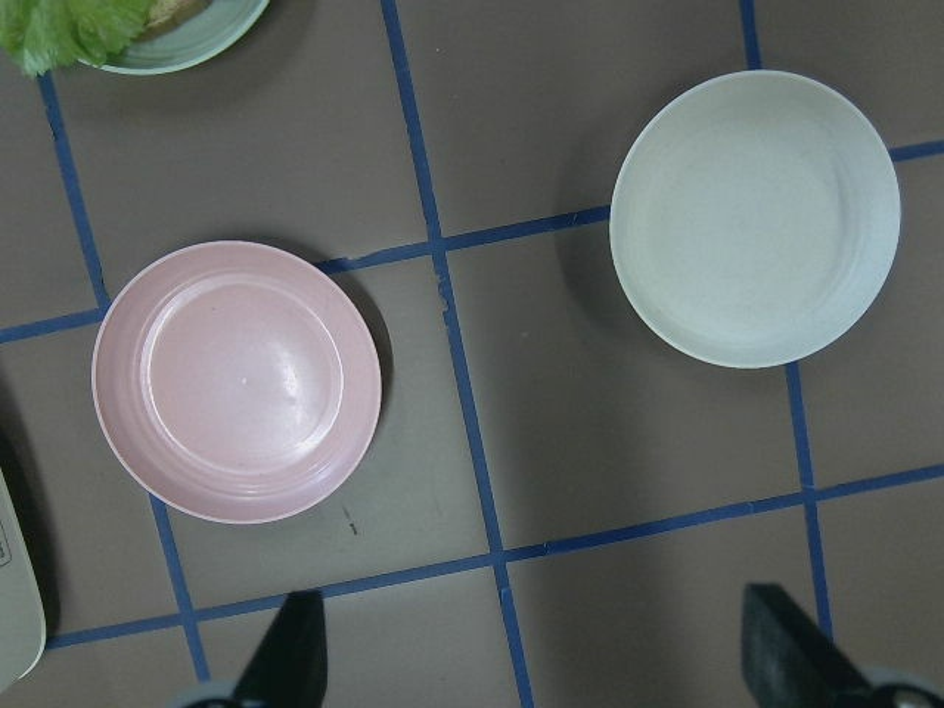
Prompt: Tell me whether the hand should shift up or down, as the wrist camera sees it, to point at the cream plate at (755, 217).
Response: up

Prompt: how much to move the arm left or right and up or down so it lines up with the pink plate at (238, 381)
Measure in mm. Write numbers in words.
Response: left one hundred ninety-one millimetres / up zero millimetres

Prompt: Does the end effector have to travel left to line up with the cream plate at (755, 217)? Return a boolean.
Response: false

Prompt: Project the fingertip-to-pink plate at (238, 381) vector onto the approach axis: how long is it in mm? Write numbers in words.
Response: three hundred forty-five millimetres

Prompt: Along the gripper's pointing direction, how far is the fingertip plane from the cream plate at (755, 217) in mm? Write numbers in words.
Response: three hundred forty-six millimetres

